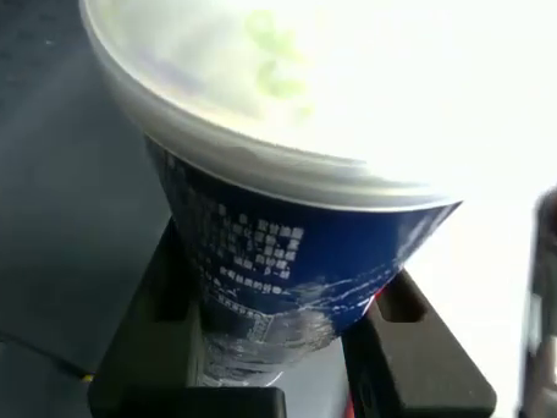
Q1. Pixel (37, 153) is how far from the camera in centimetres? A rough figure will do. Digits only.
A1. 27

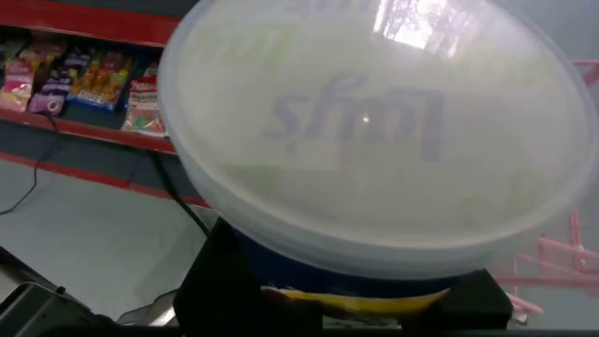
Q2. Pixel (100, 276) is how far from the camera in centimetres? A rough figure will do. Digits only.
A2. 119

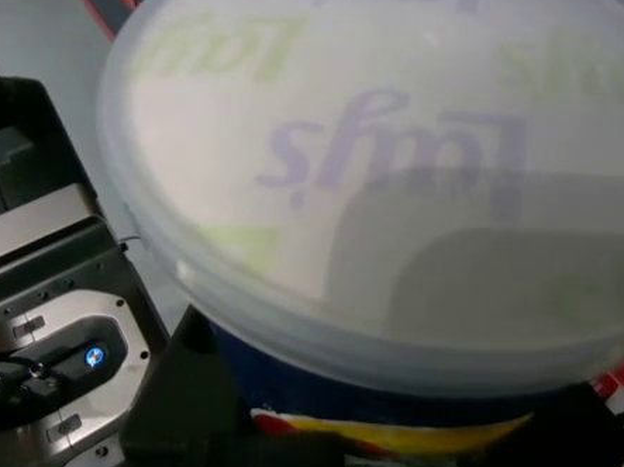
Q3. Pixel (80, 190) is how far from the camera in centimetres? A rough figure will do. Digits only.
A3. 50

